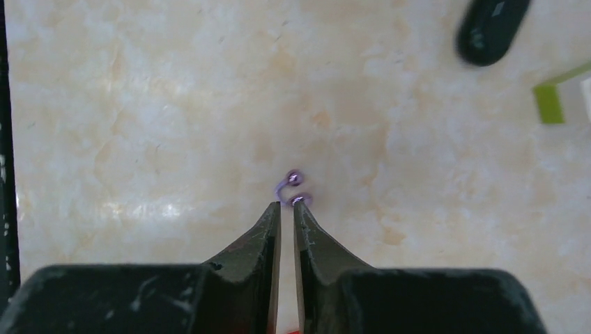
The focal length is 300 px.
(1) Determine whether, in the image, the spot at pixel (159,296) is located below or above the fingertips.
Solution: below
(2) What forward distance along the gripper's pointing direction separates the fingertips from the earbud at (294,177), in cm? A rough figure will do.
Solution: 6 cm
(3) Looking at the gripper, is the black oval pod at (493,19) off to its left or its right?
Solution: right
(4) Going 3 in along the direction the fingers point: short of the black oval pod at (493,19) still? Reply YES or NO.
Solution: YES
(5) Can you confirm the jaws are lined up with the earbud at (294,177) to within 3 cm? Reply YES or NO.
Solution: NO
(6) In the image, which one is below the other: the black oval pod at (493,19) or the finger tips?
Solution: the finger tips
